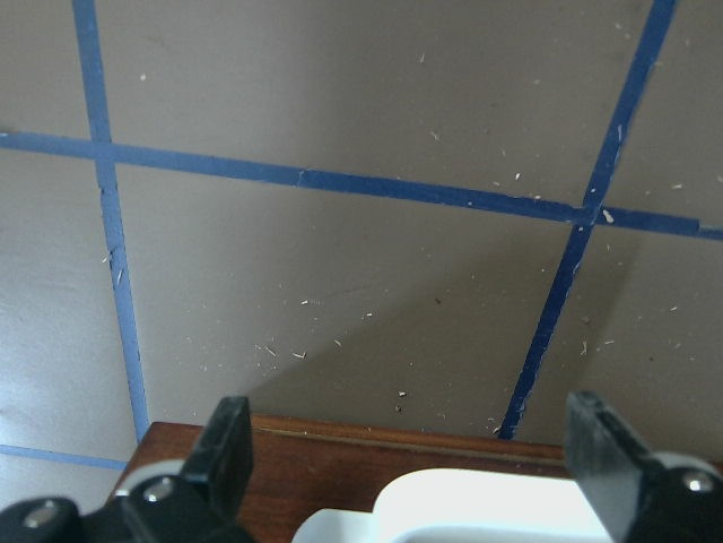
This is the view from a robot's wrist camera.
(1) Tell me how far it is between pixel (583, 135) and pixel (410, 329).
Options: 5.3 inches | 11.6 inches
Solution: 5.3 inches
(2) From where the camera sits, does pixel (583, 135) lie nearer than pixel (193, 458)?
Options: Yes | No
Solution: No
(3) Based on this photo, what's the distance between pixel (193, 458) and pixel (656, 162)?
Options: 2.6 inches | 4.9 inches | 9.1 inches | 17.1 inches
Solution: 9.1 inches
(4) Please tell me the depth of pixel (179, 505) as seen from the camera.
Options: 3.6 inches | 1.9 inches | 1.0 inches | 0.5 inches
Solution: 3.6 inches
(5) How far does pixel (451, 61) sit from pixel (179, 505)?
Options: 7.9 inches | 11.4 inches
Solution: 7.9 inches
